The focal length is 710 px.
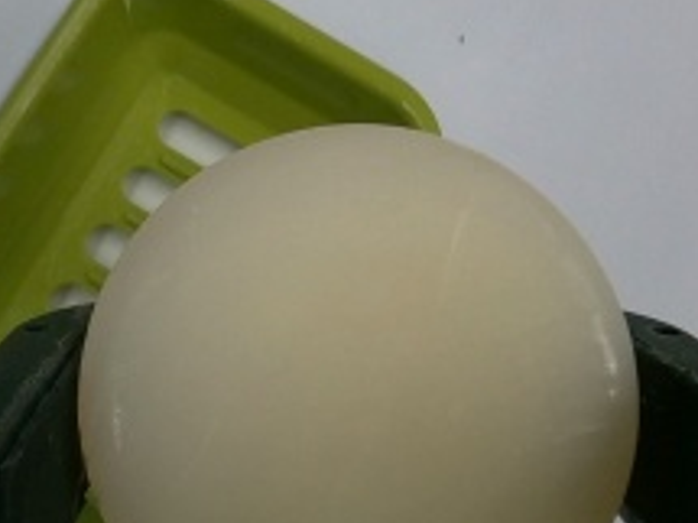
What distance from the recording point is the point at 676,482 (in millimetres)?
82

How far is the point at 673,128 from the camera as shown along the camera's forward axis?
0.22m

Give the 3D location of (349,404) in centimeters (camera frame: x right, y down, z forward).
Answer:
(0.0, 1.5, 7.4)

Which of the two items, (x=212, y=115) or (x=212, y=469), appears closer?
(x=212, y=469)

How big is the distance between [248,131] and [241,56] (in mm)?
20

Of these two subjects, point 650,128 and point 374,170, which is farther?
point 650,128

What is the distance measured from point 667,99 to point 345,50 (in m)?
0.11

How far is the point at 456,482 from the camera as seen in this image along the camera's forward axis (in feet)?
0.24

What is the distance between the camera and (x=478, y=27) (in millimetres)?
216

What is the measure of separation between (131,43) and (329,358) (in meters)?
0.13

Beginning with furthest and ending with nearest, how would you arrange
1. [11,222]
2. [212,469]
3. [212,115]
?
[212,115], [11,222], [212,469]

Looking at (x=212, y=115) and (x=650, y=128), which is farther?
(x=650, y=128)

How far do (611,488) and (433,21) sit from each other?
0.16 metres

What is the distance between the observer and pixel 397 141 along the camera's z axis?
83 mm

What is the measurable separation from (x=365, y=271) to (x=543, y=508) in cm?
3.2

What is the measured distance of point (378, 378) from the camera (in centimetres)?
7.4

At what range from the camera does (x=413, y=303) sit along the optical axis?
75 mm

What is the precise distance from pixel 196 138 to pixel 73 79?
3.7 centimetres

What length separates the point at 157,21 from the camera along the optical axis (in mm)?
174

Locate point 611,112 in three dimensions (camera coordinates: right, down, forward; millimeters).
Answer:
(77, -44, 220)

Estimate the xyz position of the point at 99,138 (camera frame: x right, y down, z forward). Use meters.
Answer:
(-0.063, -0.031, 0.175)

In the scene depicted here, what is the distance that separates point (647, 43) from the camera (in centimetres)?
22.7

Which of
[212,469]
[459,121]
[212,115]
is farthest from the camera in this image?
[459,121]
